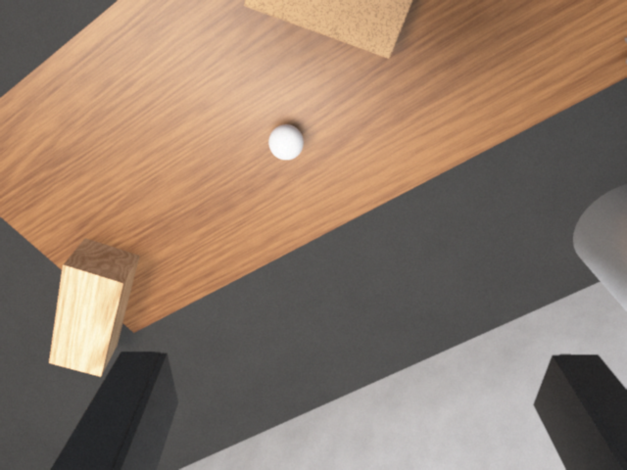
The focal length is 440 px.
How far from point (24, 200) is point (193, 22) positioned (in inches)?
8.11

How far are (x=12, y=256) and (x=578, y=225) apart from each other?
49.0 centimetres

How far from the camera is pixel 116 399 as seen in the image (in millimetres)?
89

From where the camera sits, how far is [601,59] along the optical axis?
0.980 feet

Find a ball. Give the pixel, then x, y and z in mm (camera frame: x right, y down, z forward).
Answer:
(286, 142), at (-19, -64, 307)

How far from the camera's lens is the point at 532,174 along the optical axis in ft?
1.133

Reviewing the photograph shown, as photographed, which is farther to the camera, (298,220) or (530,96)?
(298,220)

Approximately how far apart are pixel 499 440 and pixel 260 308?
0.401 metres

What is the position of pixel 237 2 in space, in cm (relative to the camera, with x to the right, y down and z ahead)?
(-4.9, -14.9, 28.3)

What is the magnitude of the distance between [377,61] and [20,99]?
0.841ft

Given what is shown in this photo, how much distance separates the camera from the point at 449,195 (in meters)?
0.356

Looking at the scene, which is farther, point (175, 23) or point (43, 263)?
point (43, 263)

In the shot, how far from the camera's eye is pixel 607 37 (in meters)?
0.291

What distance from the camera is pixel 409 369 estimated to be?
76.8 centimetres

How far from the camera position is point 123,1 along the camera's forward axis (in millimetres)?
283

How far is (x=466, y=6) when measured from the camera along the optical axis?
0.282 m

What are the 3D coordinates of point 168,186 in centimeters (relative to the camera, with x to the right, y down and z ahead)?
(-11.6, -3.9, 35.3)

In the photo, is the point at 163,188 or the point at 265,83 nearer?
the point at 265,83

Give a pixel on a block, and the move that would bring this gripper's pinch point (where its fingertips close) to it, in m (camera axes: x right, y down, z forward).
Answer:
[91,305], offset (-0.196, 0.025, 0.265)
